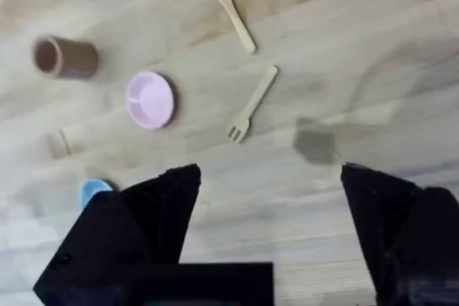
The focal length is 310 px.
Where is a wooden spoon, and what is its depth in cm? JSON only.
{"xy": [239, 25], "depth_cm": 38.8}
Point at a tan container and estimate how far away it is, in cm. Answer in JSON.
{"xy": [65, 58], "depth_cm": 42.6}
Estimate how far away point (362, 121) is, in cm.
36.5
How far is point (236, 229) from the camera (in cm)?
44.1
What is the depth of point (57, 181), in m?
0.54
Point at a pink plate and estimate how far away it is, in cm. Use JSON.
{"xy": [150, 100], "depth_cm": 44.7}
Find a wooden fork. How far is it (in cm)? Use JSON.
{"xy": [252, 104], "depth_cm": 40.1}
